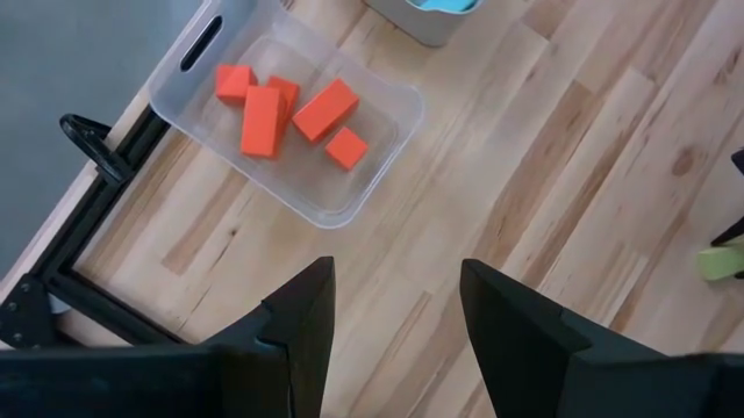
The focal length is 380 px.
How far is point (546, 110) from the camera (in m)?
0.399
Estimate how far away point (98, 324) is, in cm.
35.8
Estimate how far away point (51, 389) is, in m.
0.035
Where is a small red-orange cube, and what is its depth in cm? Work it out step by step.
Location: (344, 149)
Endpoints: (334, 137), (358, 159)
Size in pixels = √((358 − 334)² + (159 − 137)²) = 33 px
Real size ≈ 3.1 cm
Distance from the camera = focal length × real size / size in pixels = 380 × 3.1 / 33 = 35.7 cm
